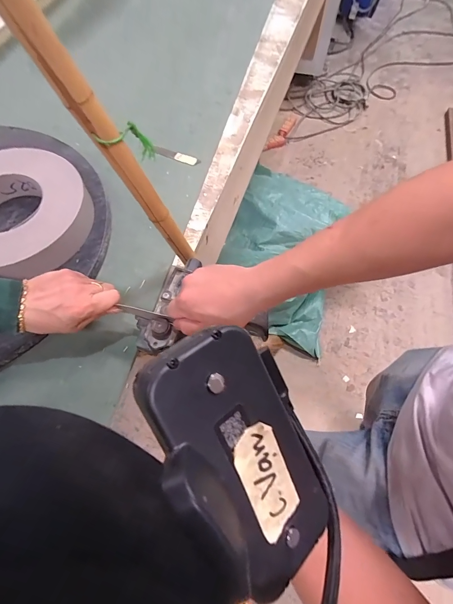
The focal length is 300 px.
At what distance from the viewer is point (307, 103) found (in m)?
1.896

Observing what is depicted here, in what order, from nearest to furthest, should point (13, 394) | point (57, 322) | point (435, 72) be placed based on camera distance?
1. point (57, 322)
2. point (13, 394)
3. point (435, 72)

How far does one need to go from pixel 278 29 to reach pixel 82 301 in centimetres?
88.1

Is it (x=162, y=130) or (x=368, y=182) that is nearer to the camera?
(x=162, y=130)

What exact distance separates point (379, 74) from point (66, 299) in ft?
8.595

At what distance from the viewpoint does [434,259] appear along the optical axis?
26.5cm

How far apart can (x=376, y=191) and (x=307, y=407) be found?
1215mm

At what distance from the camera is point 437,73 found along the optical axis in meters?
2.075

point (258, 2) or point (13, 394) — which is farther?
point (258, 2)

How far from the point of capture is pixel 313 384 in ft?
3.792

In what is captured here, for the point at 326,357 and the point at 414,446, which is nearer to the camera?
the point at 414,446

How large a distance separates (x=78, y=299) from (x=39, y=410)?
0.946 feet

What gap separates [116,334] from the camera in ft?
1.388

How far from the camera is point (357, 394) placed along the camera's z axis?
1.133 meters

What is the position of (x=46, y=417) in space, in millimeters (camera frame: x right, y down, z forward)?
(-48, 31, 81)

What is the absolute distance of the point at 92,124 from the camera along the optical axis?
0.246m

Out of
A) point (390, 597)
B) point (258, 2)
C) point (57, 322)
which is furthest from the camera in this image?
point (258, 2)

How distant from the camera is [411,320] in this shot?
1285mm

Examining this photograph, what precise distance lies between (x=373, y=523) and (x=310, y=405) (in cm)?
73.2

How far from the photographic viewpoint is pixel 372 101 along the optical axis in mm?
1899

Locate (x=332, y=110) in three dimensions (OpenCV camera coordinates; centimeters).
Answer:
(65.3, -118.2, 186.4)

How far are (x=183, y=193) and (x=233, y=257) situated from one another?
2.129ft

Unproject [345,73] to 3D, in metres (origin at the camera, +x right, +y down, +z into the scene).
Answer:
(0.799, -1.543, 2.029)
